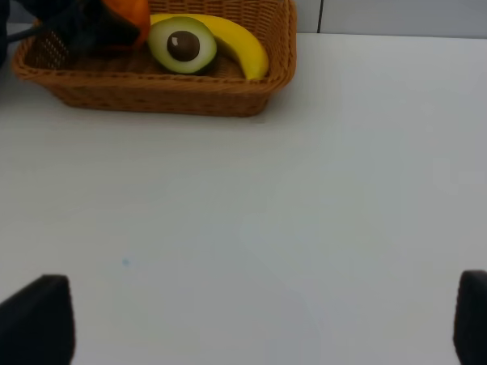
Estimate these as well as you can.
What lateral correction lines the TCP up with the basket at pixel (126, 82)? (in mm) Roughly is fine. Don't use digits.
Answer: one hundred twenty-six millimetres to the left
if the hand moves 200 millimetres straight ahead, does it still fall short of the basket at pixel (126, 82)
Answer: yep
